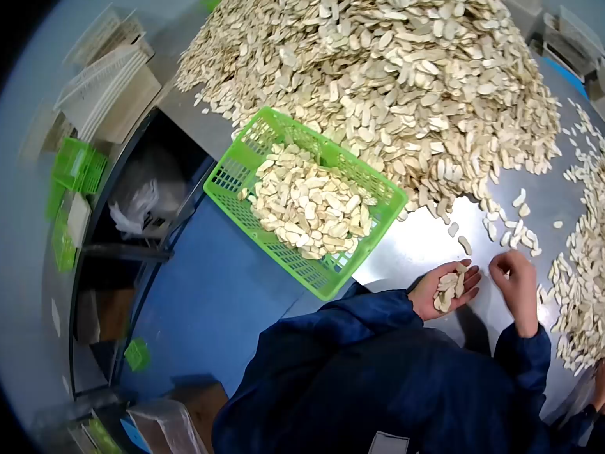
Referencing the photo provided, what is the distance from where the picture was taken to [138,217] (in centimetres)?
100.5

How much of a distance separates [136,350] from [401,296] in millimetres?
2076

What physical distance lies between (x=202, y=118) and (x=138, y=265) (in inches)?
47.40

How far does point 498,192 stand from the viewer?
1.258 feet

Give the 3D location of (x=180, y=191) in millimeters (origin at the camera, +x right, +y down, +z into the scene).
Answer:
(-772, -230, 1364)

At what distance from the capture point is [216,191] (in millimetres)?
472

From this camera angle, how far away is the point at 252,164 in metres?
0.524

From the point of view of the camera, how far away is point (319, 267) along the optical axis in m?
0.462

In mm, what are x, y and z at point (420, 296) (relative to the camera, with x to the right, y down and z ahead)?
(194, 116, 351)

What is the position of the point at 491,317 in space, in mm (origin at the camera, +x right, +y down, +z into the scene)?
(374, 182, 344)

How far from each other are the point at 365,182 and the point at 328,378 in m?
0.352

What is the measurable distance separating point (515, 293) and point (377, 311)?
0.218 metres

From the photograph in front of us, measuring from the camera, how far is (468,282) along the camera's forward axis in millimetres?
335

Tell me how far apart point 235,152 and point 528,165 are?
0.676m

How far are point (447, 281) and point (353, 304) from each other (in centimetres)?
16.5

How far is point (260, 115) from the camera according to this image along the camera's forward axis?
46.2cm

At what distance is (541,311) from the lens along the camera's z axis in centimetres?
29.9

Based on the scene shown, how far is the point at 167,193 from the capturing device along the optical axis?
1.217 meters
